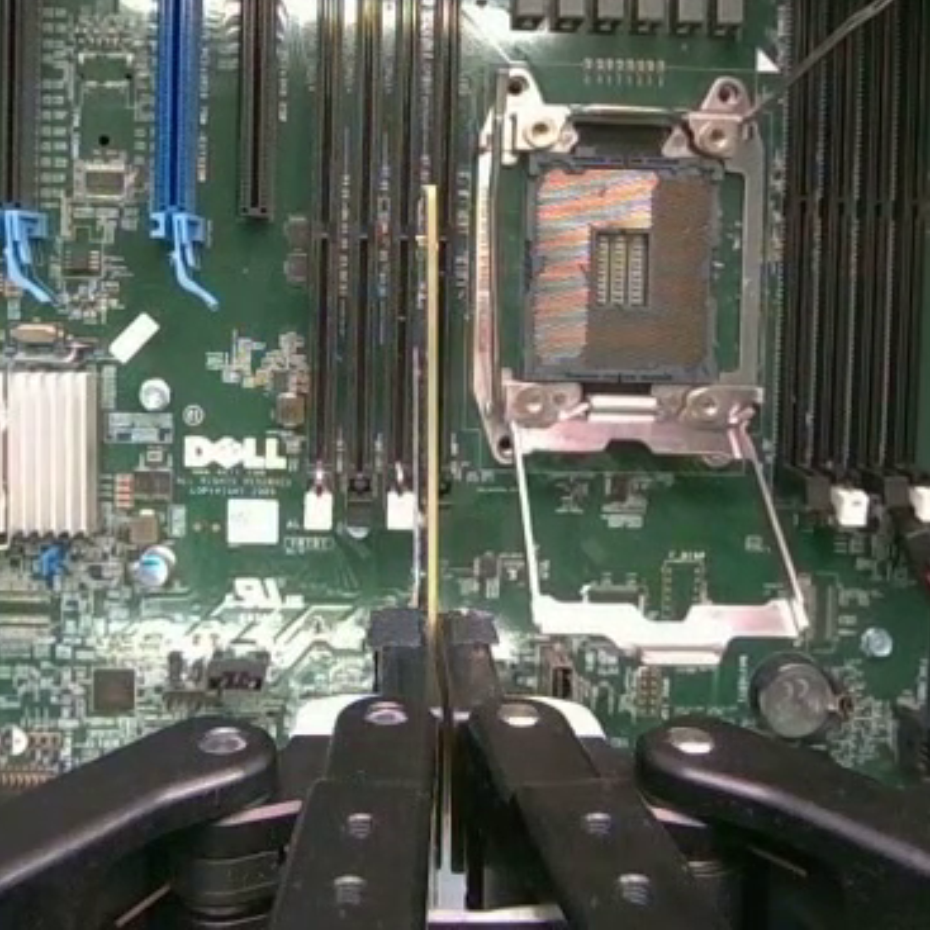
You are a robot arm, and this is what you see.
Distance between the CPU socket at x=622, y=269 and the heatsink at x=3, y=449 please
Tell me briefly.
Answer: Straight-line distance, the CPU socket to the heatsink: 16.8cm.
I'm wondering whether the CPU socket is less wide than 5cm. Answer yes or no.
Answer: No.
